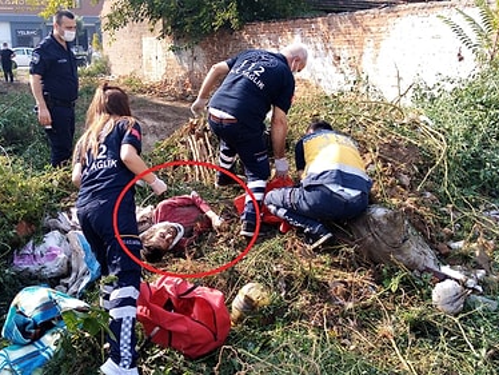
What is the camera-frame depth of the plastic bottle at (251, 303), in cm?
318.8
